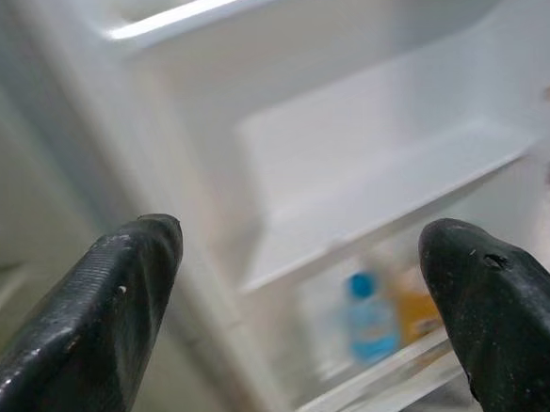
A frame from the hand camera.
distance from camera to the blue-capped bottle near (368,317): 45.6 centimeters
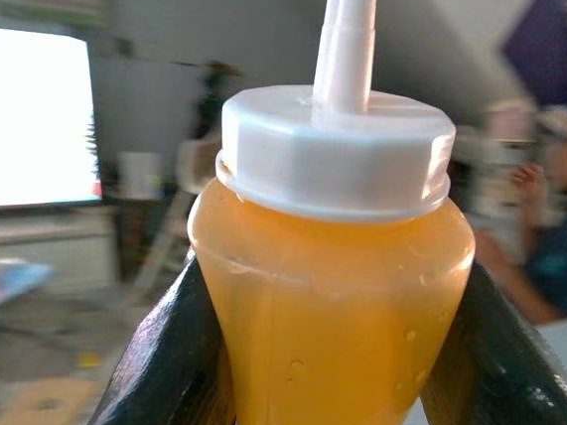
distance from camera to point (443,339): 6.2 centimeters
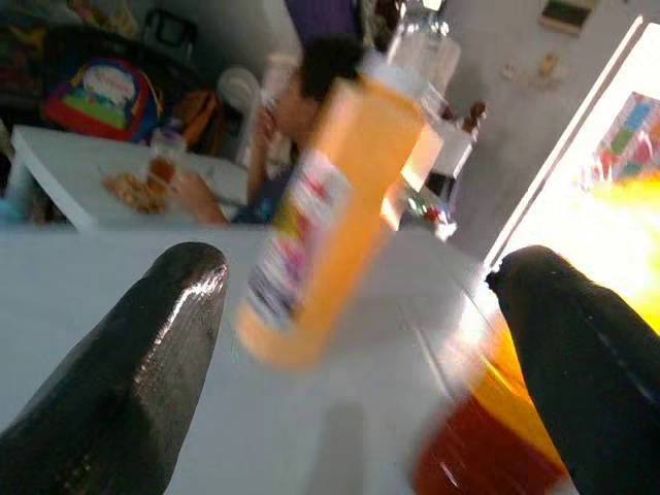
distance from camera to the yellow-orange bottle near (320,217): 19.4 centimeters
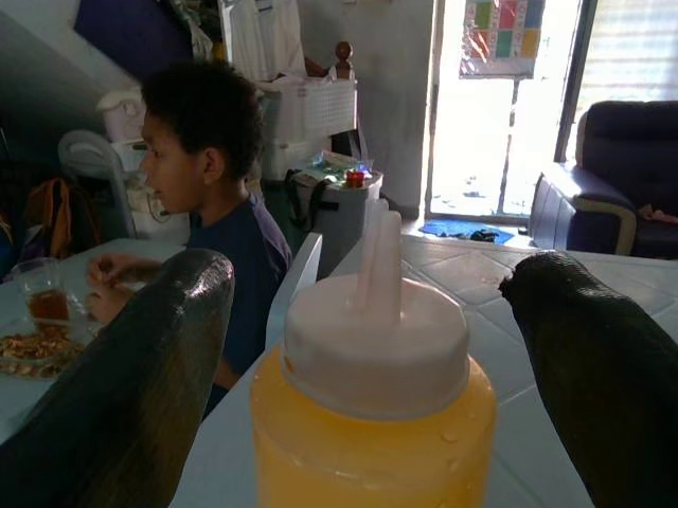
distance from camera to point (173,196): 70.9 centimeters
